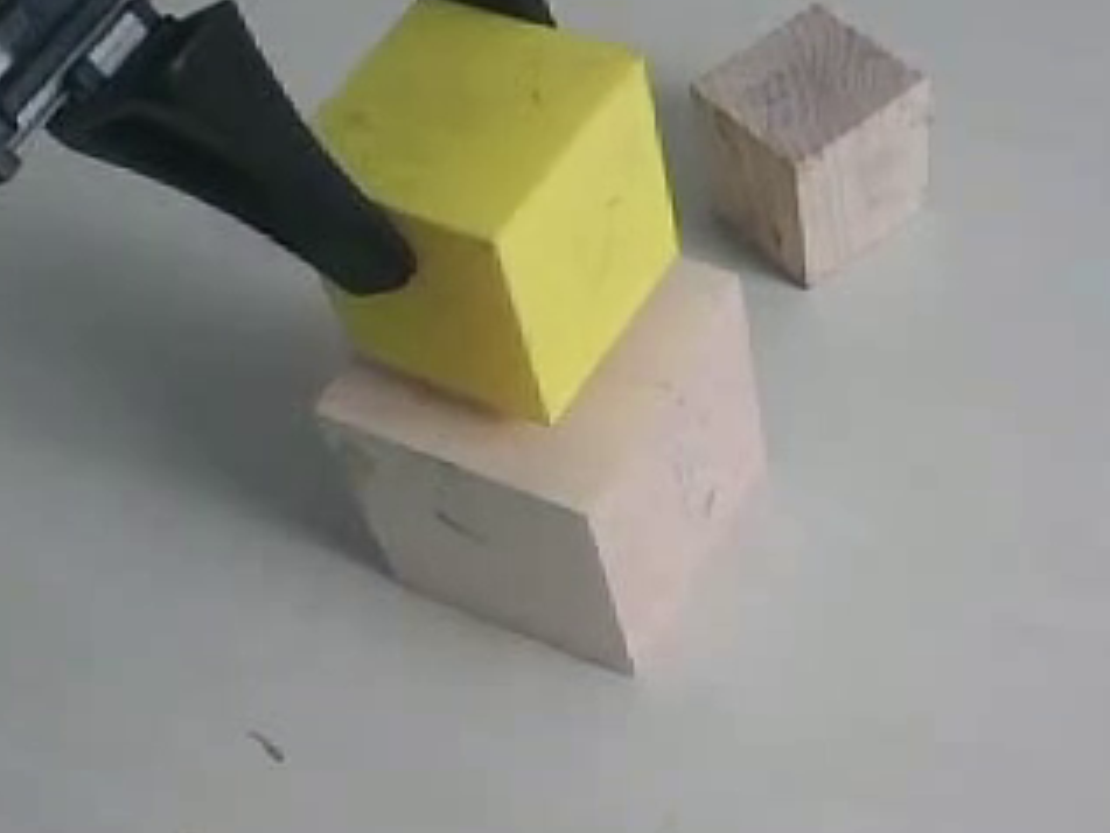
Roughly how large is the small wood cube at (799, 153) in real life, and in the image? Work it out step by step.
Physical size ≈ 7.3 cm
Edges: (720, 206), (918, 74)
Size in the image = √((918 − 720)² + (206 − 74)²) = 238 px
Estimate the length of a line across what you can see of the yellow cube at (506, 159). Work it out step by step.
Physical size ≈ 8.6 cm
Edges: (416, 377), (560, 31)
Size in the image = √((560 − 416)² + (377 − 31)²) = 375 px
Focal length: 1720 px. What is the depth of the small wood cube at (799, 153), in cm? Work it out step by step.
Distance = focal length × physical size ÷ size in the image = 1720 × 7.3 ÷ 238 = 52.8 cm
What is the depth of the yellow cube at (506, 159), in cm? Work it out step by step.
Distance = focal length × physical size ÷ size in the image = 1720 × 8.6 ÷ 375 = 39.4 cm
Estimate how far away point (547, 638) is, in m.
0.471
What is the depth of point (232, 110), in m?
0.324
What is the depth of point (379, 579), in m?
0.495
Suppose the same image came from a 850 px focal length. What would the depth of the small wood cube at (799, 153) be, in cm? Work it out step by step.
Distance = focal length × physical size ÷ size in the image = 850 × 7.3 ÷ 238 = 26.1 cm
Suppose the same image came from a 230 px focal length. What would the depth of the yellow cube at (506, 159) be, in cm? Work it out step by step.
Distance = focal length × physical size ÷ size in the image = 230 × 8.6 ÷ 375 = 5.3 cm
